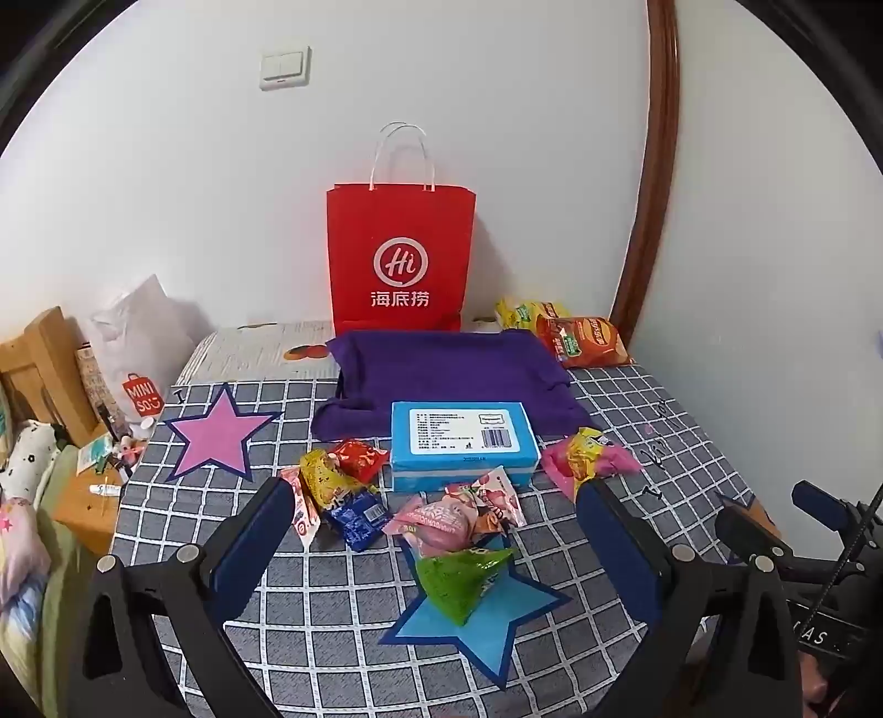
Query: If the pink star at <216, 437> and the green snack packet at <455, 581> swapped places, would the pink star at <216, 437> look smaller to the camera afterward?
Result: No
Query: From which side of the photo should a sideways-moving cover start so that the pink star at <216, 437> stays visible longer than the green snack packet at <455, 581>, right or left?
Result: Right
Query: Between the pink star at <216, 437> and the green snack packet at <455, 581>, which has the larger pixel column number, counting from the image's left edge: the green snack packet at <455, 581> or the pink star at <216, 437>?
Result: The green snack packet
